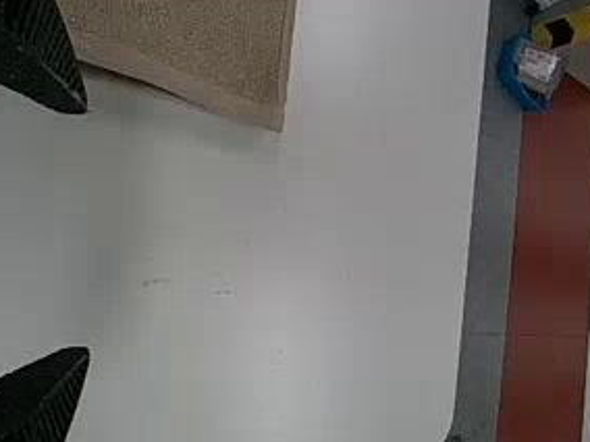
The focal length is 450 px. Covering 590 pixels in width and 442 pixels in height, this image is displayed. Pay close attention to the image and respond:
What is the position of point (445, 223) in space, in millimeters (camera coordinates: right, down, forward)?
(146, 2, 449)

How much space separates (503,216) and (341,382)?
1.902m

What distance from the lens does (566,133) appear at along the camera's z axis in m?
2.397

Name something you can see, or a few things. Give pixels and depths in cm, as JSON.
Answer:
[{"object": "towel", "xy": [183, 34], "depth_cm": 28.6}]

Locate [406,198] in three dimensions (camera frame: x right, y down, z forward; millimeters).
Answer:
(100, -20, 415)

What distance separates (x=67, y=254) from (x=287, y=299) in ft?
0.517

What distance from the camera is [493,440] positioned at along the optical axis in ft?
6.551

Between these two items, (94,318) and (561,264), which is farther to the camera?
(561,264)

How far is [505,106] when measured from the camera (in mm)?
2058

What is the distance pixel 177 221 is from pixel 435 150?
26.8 cm

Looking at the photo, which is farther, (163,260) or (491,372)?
(491,372)

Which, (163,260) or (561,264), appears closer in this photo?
(163,260)

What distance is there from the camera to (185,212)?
11.39 inches

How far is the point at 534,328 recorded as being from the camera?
219.6 cm

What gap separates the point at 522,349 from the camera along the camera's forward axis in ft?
6.991

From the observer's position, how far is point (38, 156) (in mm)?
238

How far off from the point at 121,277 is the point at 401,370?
0.269 meters

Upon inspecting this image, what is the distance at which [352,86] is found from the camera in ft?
1.238
